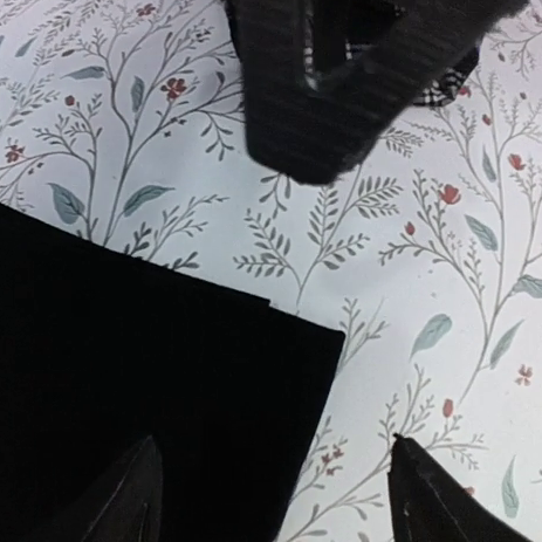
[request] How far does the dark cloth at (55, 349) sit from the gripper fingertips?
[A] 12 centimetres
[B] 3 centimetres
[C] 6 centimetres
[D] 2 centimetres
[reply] A
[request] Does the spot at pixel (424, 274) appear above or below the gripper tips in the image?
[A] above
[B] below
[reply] A
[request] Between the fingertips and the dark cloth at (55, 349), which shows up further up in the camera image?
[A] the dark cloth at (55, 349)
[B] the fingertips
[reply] A
